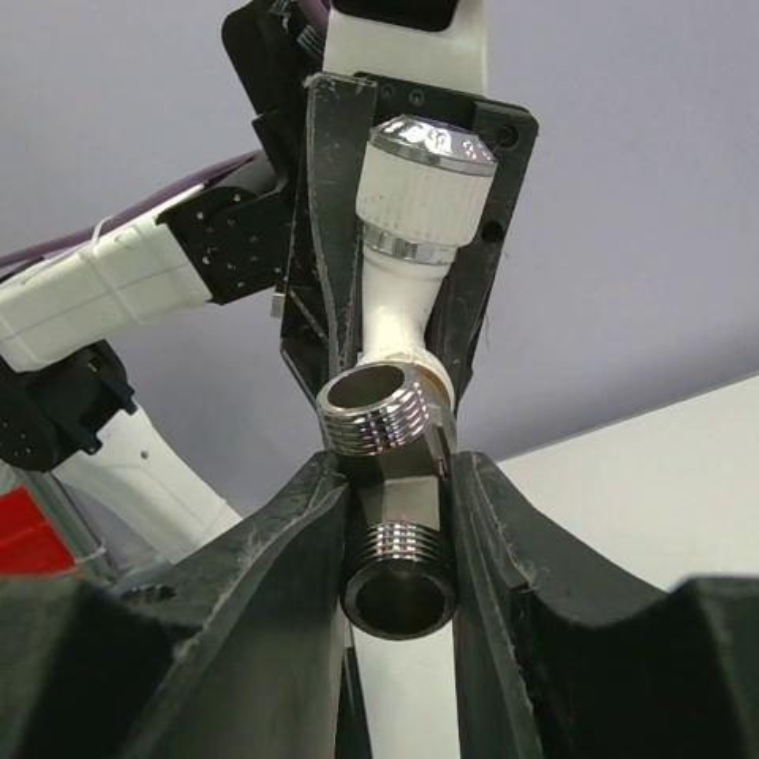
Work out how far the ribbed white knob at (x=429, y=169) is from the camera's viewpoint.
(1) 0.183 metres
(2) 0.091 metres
1

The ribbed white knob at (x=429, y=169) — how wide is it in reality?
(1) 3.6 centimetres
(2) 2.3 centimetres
1

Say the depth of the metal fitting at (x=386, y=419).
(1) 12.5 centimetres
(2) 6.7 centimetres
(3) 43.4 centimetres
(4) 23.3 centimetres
1

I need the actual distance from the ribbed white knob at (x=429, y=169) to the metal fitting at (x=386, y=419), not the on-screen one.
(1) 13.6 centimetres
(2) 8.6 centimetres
2

